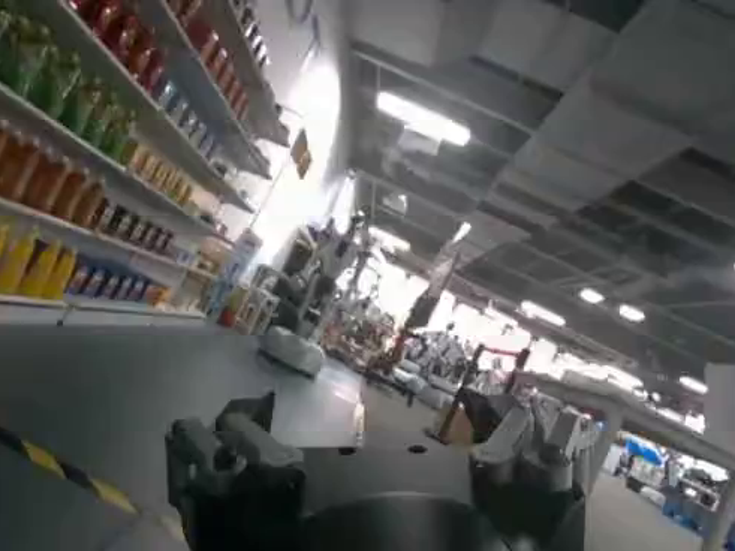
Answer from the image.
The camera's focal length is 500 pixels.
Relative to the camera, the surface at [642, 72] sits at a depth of 4.20 meters.
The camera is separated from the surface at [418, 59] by 6.63 meters.
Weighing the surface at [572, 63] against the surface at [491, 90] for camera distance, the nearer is the surface at [572, 63].
